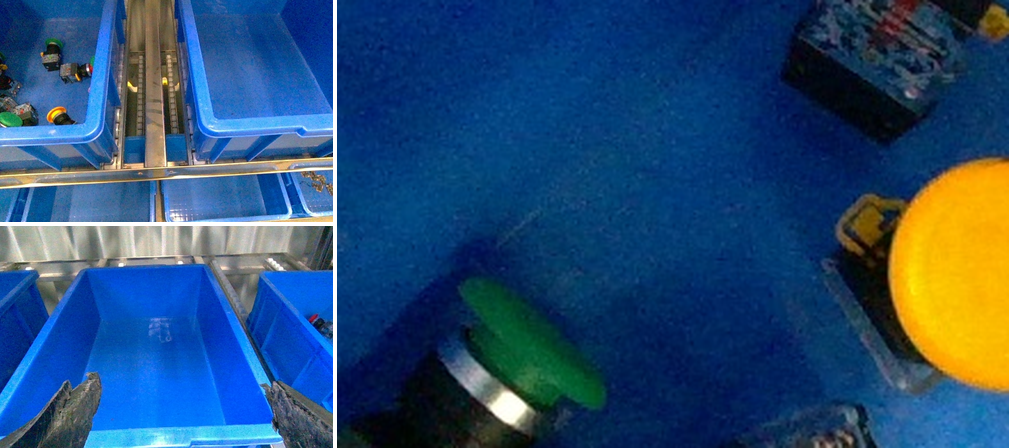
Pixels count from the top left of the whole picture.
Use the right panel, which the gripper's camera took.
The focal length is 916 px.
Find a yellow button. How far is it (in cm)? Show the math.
Location: (1003, 273)
Opposite edges: (1005, 160), (1005, 392)
Size in the image = 392 - 160 = 232 px
True size ≈ 3.7 cm
Distance from the camera = focal length * true size / size in the image = 916 * 3.7 / 232 = 14.6 cm
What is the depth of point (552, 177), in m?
0.21
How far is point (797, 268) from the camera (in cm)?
21.6
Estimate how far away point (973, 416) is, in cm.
21.8
